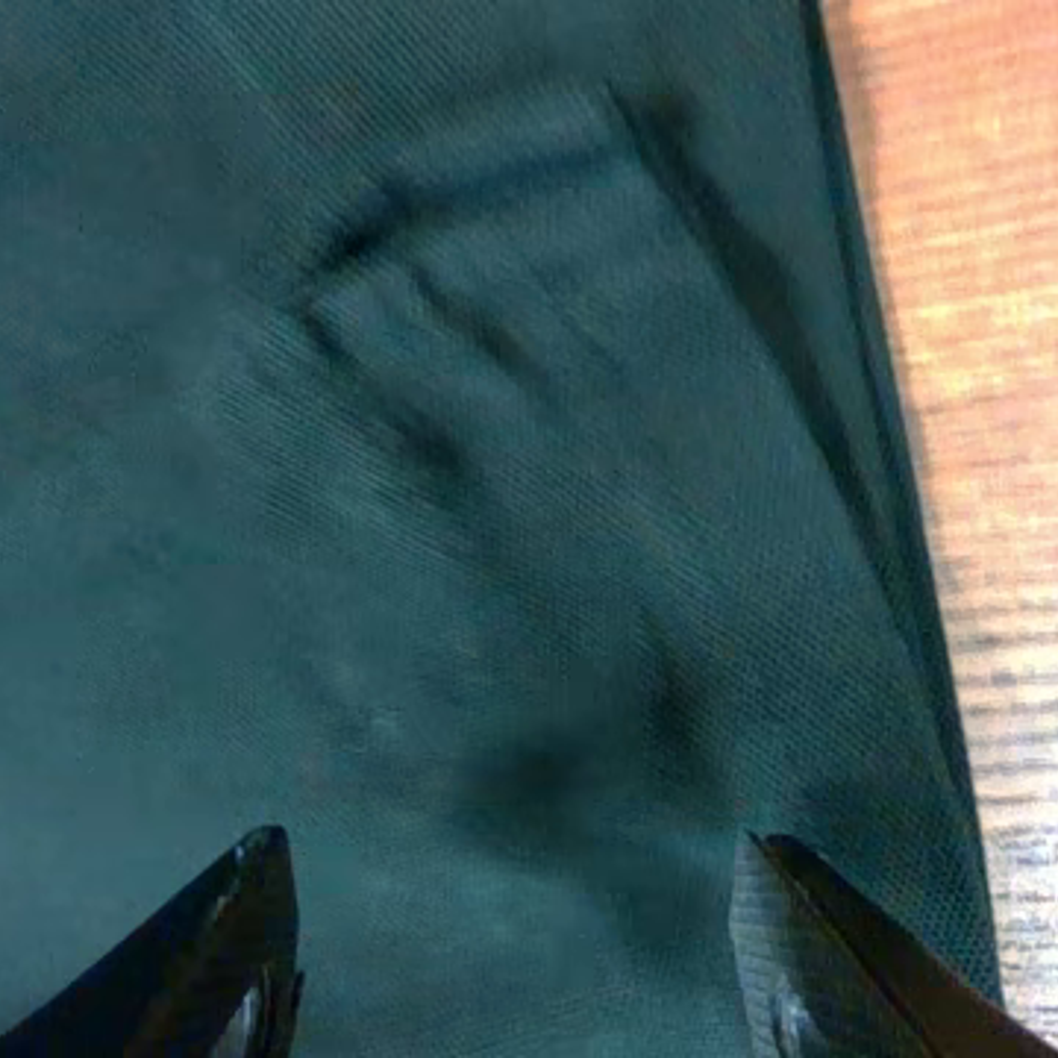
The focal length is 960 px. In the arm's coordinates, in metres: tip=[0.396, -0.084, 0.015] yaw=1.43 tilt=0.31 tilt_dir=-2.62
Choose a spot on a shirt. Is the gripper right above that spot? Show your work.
Shirt: at (198, 442)
Going straight down, the gripper lands at: (570, 783)
Error right in the picture ≈ -0.046 m
Error up in the picture ≈ 0.040 m
Picture right, in the arm's axes = (cos(yaw), sin(yaw)) = (cos(1.43), sin(1.43)) = (0.140, 0.990)
Picture up, in the arm's axes = (-sin(yaw), cos(yaw)) = (-0.990, 0.140)
Move = error right × picture right + error up × picture up = -0.046 × (0.140, 0.990) + 0.040 × (-0.990, 0.140) = (-0.046, -0.040) m
Target = tip + move = (0.396, -0.084) + (-0.046, -0.040) = (0.350, -0.124) m
Distance to move = √((-0.046)² + (-0.040)²) = 0.061 m
Lined up (within 0.02 m)? 0.061 ≥ 0.02, so no
